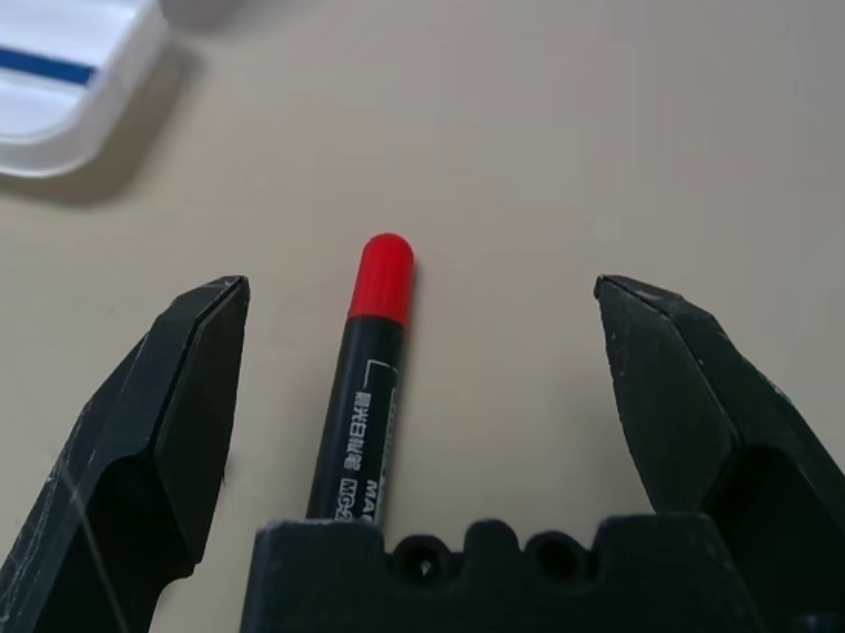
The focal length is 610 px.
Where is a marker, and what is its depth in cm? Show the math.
Position in the image: (361, 386)
Edge pixels: (336, 374), (398, 383)
Span in the image = sqrt((398 - 336)^2 + (383 - 374)^2) = 63 px
Actual span: about 1.7 cm
Distance = focal length * actual span / span in the image = 610 * 1.7 / 63 = 16.5 cm
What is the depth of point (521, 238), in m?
0.210
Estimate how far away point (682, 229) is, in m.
0.219
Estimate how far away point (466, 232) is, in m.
0.208
